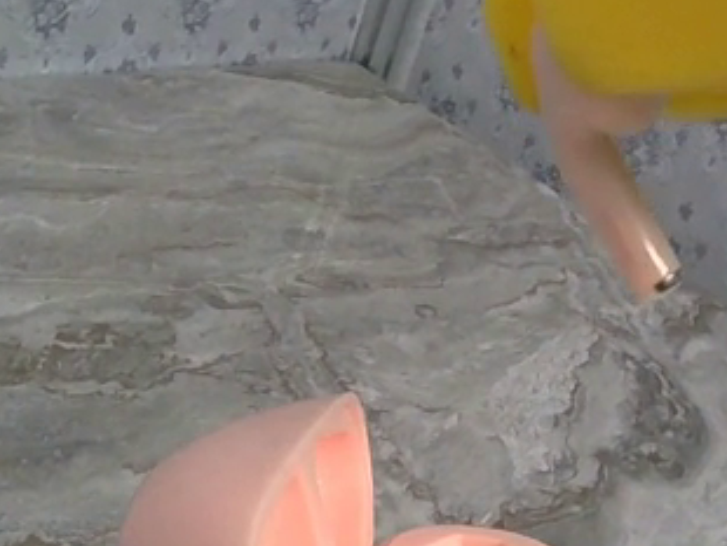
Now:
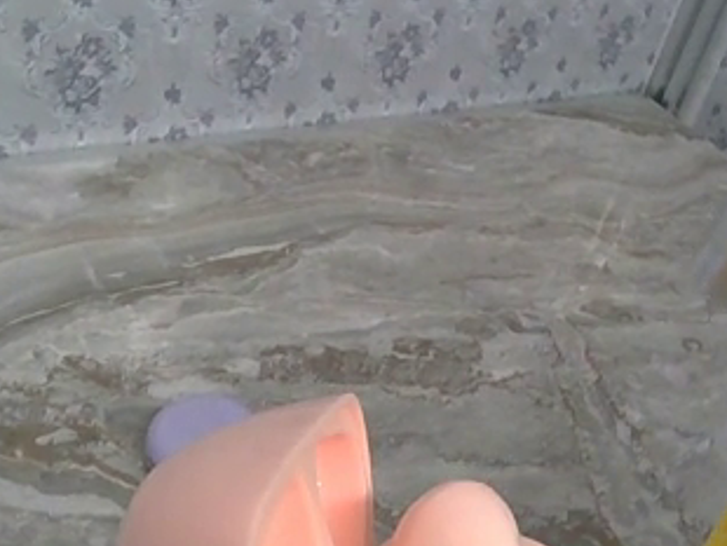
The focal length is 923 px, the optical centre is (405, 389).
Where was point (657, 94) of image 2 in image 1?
[363, 60]
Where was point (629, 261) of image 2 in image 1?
[347, 225]
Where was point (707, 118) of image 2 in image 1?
[417, 85]
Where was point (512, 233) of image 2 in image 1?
[207, 198]
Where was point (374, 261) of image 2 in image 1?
[28, 233]
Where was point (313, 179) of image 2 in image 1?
out of view
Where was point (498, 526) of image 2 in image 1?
moved
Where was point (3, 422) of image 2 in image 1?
out of view
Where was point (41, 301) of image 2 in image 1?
out of view
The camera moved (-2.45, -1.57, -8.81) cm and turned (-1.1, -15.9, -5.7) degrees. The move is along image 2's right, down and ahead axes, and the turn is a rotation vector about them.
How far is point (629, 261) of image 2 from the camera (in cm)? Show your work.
Match in image 1: (347, 225)
Lens distortion: small
Corrected for the turn = (347, 225) rotated by (1.1, 15.9, 5.7) degrees = (624, 210)
Parallax in y = 210 - 261 = -51 px
Pixels from centre = 210 - 389 = -179 px
Depth = (focal length * move down - pixels from centre * move ahead) / parallax = (923 * (-1.57) - (-179) * (-8.81)) / (-51) = (-1449.11 - 1576.99) / (-51) = -3026.1 / (-51) = 59.3 cm
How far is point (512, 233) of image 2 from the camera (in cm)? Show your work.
Match in image 1: (207, 198)
Lens distortion: small
Corrected for the turn = (207, 198) rotated by (1.1, 15.9, 5.7) degrees = (486, 177)
Parallax in y = 177 - 233 = -56 px
Pixels from centre = 177 - 389 = -212 px
Depth = (focal length * move down - pixels from centre * move ahead) / parallax = (923 * (-1.57) - (-212) * (-8.81)) / (-56) = (-1449.11 - 1867.72) / (-56) = -3316.83 / (-56) = 59.2 cm
